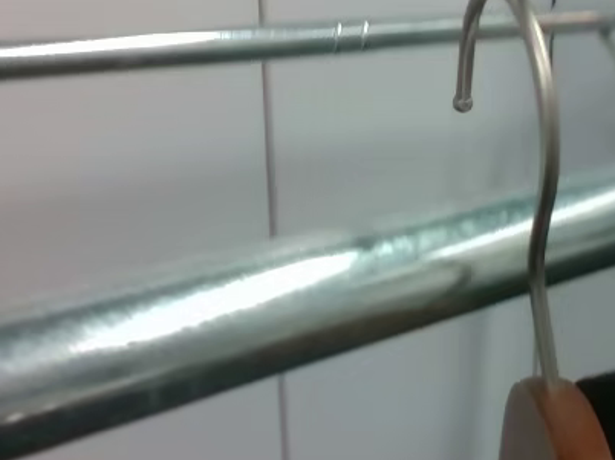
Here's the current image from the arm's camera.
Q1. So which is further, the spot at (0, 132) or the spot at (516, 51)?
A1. The spot at (516, 51).

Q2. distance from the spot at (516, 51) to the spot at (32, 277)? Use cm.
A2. 56.3 cm.

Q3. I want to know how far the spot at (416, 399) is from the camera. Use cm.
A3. 104.1 cm.

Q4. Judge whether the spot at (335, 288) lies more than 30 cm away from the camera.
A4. No.

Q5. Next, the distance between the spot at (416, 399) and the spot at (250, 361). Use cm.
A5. 90.0 cm.

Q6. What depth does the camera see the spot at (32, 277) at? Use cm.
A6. 75.8 cm.

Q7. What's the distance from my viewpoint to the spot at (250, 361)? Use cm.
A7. 16.7 cm.

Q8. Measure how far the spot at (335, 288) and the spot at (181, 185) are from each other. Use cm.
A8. 65.1 cm.

